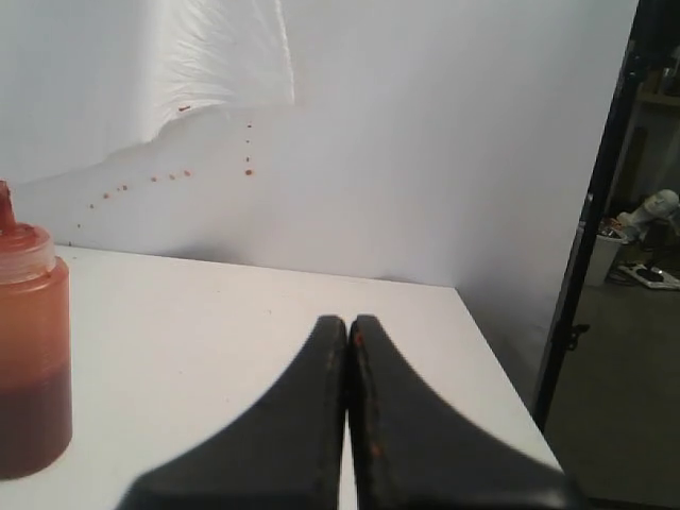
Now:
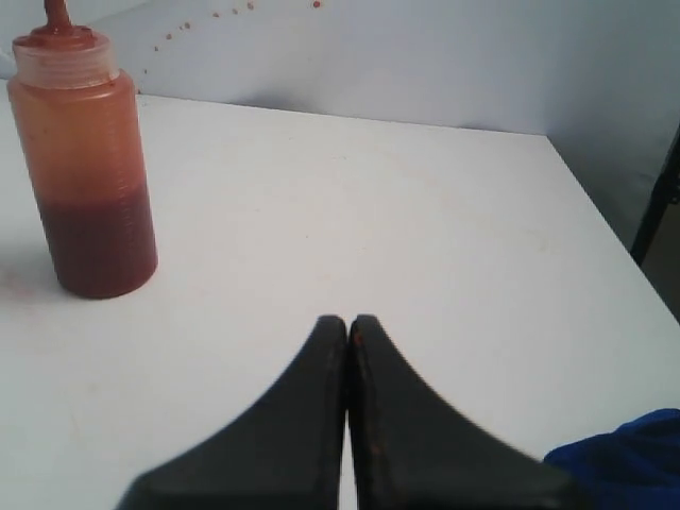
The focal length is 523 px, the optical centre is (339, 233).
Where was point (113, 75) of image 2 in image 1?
[50, 267]
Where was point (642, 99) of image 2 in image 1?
[531, 257]
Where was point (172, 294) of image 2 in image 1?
[86, 472]
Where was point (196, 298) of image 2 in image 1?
[110, 475]
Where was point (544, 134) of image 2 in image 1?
[453, 286]
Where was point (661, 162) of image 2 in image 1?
[554, 310]
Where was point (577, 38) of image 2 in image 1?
[472, 207]
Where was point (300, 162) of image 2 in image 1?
[226, 317]
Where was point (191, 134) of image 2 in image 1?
[120, 289]
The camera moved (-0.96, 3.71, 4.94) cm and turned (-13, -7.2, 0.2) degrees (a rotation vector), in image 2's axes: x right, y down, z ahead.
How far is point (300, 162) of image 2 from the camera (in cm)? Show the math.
Match in image 1: (226, 317)
Lens distortion: small
Corrected for the turn = (226, 317) rotated by (13, 7.2, -0.2) degrees = (294, 197)
Disparity in y = 197 - 162 = 35 px
Pixels from centre = 197 - 233 = -36 px
Depth = (focal length * move down - pixels from centre * move ahead) / disparity = (523 * 3.71 - (-36) * 4.94) / 35 = (1940.33 - (-177.84)) / 35 = 2118.17 / 35 = 60.5 cm
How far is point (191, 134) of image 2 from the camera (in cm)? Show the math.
Match in image 1: (120, 289)
Lens distortion: small
Corrected for the turn = (120, 289) rotated by (13, 7.2, -0.2) degrees = (194, 170)
Disparity in y = 170 - 134 = 36 px
Pixels from centre = 170 - 233 = -63 px
Depth = (focal length * move down - pixels from centre * move ahead) / disparity = (523 * 3.71 - (-63) * 4.94) / 36 = (1940.33 - (-311.22)) / 36 = 2251.55 / 36 = 62.5 cm
